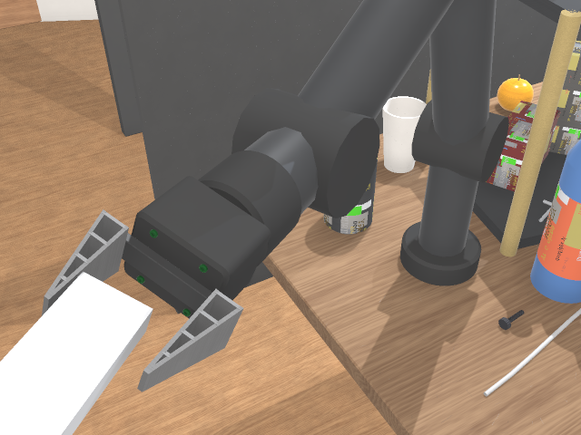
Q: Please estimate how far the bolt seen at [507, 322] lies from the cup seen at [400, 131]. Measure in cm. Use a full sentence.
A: The segment joining the bolt seen at [507, 322] and the cup seen at [400, 131] has a length of 34.2 cm.
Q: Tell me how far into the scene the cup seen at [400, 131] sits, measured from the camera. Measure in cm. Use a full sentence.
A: The cup seen at [400, 131] has a depth from the camera of 96.5 cm.
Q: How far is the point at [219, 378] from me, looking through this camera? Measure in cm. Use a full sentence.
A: In camera coordinates, the point at [219, 378] has a depth of 144.6 cm.
